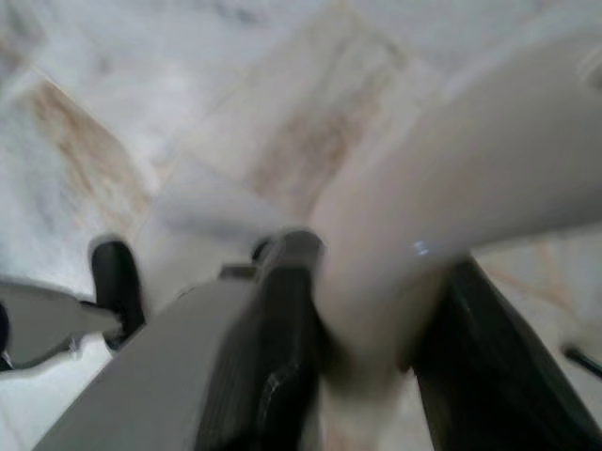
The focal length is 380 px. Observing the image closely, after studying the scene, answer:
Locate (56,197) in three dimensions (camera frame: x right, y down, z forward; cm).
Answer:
(-40.1, -3.1, 62.5)

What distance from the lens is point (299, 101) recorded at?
2.015 feet

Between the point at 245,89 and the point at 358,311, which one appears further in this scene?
the point at 245,89

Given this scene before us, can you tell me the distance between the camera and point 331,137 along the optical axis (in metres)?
0.618

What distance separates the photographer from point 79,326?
44.0cm

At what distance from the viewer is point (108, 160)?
0.619 m

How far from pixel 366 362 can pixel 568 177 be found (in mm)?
45

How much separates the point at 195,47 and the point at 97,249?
344mm

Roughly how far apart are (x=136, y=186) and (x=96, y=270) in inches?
6.39

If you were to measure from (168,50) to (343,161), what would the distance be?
330mm

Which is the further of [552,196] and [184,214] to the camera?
[184,214]

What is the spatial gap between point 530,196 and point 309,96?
58.4cm

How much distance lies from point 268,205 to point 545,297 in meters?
0.483

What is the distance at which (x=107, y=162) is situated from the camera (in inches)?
24.37

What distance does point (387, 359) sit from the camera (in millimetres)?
66

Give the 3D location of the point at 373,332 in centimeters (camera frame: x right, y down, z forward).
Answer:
(1.2, 1.9, 6.1)

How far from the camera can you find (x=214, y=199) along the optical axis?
2.055 ft

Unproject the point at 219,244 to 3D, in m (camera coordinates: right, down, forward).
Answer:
(-0.135, 0.047, 0.633)

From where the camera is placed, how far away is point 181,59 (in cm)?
60.7

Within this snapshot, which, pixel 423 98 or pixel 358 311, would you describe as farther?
pixel 423 98

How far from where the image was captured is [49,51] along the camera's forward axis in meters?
0.609
